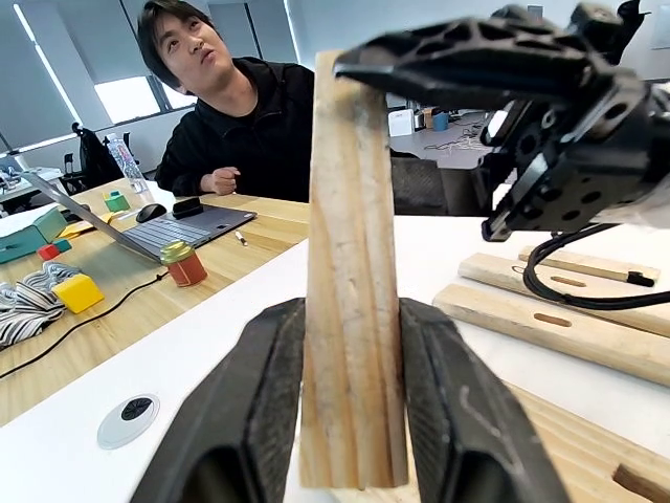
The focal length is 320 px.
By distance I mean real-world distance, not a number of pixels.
Q: Give me the direct distance from the point at (222, 375) to the point at (163, 386).
A: 34.4 centimeters
Q: Is it the case that the point at (222, 375) lies farther from the camera than the point at (163, 386)?
A: no
Q: Length of the straight line joining the point at (497, 99) and the point at (624, 346)?
A: 24.9 centimeters
Q: Compute the depth of the point at (533, 348) in camera coordinates.
A: 28.6 centimeters
